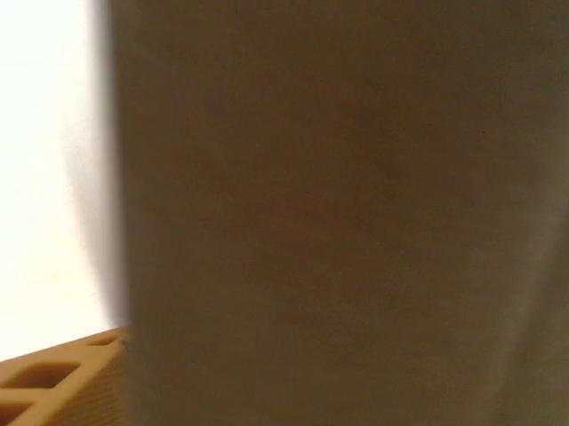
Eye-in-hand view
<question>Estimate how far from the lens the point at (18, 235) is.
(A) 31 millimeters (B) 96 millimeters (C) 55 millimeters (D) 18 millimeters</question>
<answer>B</answer>
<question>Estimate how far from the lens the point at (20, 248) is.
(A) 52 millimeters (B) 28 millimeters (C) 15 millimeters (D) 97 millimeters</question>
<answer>D</answer>
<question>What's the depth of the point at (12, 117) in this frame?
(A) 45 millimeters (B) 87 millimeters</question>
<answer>B</answer>
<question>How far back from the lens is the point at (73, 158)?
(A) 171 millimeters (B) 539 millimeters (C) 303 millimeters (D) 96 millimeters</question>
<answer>D</answer>
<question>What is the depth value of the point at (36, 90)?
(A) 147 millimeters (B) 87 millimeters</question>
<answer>B</answer>
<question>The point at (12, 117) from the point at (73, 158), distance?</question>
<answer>16 millimeters.</answer>
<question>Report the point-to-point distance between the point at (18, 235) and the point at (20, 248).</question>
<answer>4 millimeters.</answer>
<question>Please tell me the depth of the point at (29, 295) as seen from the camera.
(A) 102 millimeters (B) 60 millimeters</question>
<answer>A</answer>
